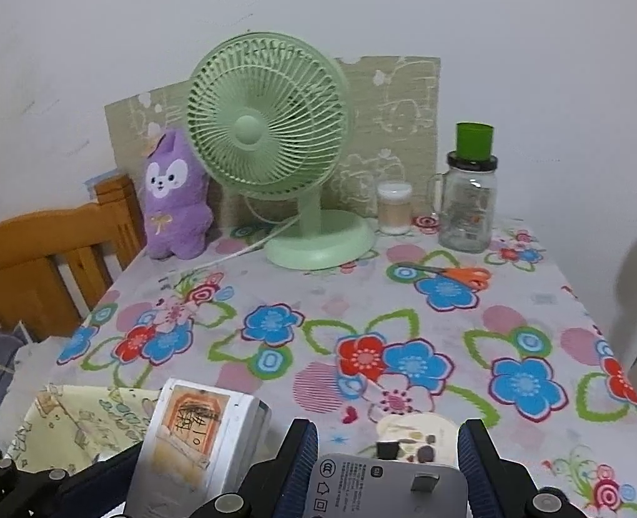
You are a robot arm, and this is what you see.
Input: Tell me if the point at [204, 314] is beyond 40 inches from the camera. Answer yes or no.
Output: No
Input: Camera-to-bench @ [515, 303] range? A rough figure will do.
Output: 16 inches
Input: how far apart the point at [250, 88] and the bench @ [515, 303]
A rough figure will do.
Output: 16 inches
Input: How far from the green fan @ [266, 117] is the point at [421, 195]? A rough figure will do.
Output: 14 inches
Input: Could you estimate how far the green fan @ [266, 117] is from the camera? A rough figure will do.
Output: 16 inches
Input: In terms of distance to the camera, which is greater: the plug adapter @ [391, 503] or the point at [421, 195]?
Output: The point at [421, 195]
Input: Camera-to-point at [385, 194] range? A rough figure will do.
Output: 23 inches
